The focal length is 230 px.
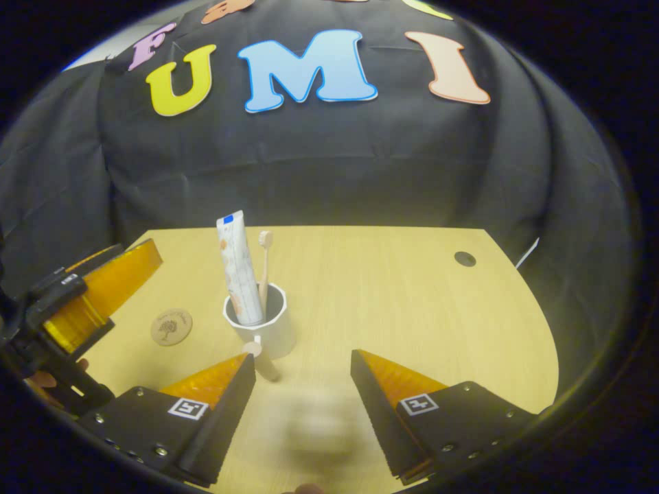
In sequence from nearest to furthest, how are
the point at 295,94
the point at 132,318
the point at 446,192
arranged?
1. the point at 132,318
2. the point at 295,94
3. the point at 446,192

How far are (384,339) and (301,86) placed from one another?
657mm

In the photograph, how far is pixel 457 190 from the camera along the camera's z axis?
515 millimetres

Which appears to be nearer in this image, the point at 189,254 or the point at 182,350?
the point at 182,350

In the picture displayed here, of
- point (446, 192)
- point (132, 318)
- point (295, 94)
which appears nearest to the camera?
point (132, 318)

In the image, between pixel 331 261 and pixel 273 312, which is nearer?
pixel 273 312

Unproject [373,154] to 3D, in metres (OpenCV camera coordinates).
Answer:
(0.117, -0.265, 0.507)

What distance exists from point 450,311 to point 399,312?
0.096m

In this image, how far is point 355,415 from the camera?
0.192 m

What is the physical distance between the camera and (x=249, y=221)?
65.5 cm

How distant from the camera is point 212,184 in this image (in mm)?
603

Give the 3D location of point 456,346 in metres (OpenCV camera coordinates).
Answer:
(0.199, 0.166, 0.264)

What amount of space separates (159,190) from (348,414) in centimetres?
92.0

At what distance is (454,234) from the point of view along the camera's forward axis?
535 millimetres

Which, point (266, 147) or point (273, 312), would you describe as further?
point (266, 147)

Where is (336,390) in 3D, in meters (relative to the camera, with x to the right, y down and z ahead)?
(0.015, 0.206, 0.228)

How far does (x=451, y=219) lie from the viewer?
0.565 metres

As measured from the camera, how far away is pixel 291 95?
444mm

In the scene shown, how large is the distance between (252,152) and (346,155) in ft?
0.846

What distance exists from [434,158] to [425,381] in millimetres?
564

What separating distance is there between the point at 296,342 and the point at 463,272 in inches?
14.37

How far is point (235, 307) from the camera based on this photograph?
23.5 cm

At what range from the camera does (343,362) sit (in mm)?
265
